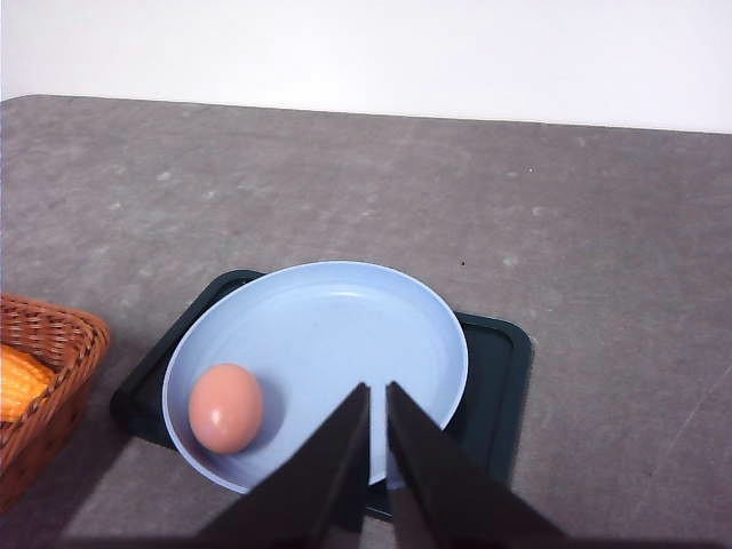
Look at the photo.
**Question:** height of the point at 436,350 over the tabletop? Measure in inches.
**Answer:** 0.7 inches

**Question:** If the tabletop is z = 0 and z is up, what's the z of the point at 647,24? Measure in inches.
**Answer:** 4.6 inches

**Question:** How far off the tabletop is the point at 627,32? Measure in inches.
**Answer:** 4.2 inches

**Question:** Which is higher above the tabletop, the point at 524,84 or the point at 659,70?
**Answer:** the point at 659,70

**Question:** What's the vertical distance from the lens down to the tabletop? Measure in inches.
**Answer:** 11.6 inches

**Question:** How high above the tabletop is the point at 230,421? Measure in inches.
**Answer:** 1.6 inches

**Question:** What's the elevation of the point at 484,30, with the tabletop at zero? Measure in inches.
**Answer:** 4.2 inches

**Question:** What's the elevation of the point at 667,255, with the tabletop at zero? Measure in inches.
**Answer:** 0.0 inches

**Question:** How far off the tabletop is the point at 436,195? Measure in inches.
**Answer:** 0.0 inches

